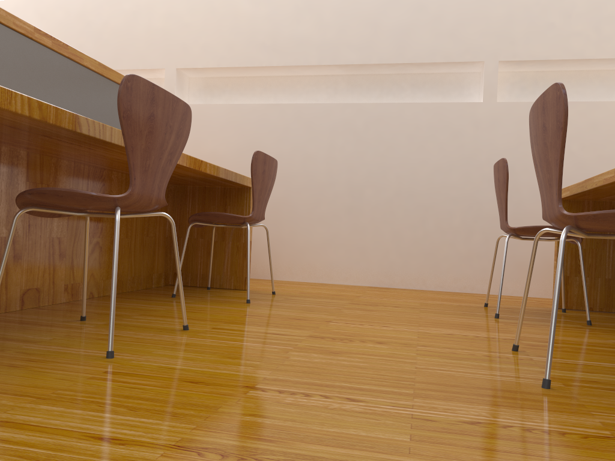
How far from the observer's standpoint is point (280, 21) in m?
3.66

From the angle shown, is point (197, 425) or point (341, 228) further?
point (341, 228)

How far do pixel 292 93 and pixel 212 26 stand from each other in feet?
2.40

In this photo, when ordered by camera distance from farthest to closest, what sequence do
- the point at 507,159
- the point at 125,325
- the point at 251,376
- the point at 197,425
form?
the point at 507,159, the point at 125,325, the point at 251,376, the point at 197,425

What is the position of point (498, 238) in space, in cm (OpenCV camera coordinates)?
(93, 4, 258)

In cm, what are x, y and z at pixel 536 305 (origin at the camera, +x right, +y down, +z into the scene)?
(120, 40, 280)

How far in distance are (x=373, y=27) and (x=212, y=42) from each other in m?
1.13

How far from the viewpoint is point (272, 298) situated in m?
2.57

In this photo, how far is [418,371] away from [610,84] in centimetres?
300

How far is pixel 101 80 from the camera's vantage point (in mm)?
2345

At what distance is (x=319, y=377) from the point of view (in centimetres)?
117

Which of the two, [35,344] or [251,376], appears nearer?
[251,376]

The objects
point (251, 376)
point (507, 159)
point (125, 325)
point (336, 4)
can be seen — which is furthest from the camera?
point (336, 4)

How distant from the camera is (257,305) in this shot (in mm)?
2301

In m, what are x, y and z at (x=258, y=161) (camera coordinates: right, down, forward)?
(-0.22, -0.31, 2.42)

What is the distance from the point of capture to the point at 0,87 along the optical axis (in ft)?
3.83

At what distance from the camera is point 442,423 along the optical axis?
2.98ft

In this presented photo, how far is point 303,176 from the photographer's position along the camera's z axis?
360 cm

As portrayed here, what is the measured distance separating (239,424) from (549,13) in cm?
335

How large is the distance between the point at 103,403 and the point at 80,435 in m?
0.15

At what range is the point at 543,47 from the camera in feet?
10.8

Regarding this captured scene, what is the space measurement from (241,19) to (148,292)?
2.14 m

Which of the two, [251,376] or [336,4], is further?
[336,4]
